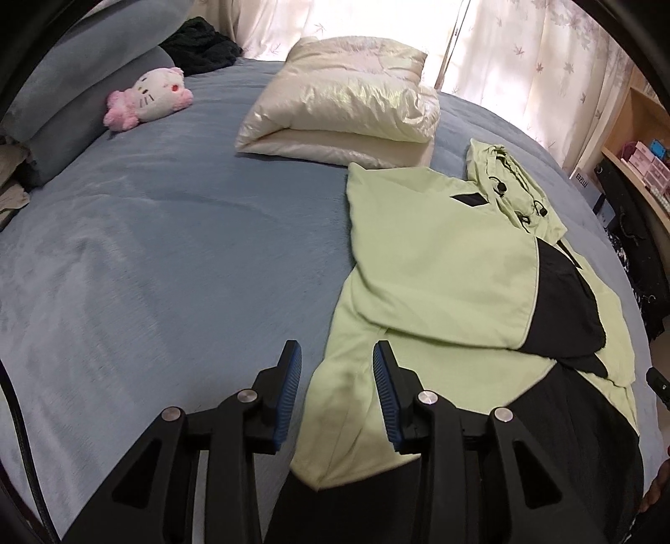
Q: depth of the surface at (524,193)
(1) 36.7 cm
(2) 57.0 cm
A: 1
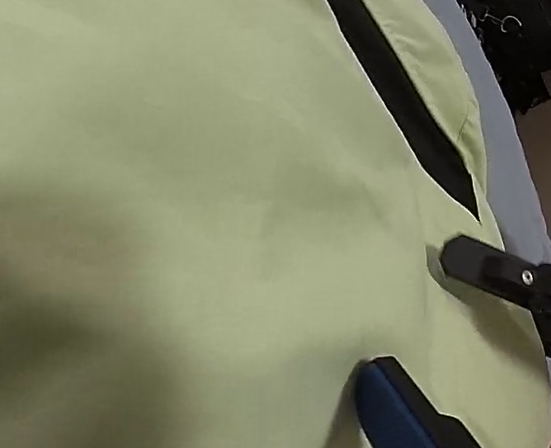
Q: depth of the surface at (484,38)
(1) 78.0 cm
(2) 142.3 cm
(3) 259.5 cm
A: 1
